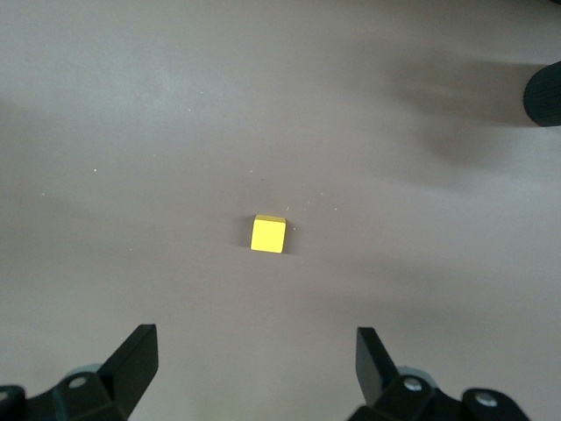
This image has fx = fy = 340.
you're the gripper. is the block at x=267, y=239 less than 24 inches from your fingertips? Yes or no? yes
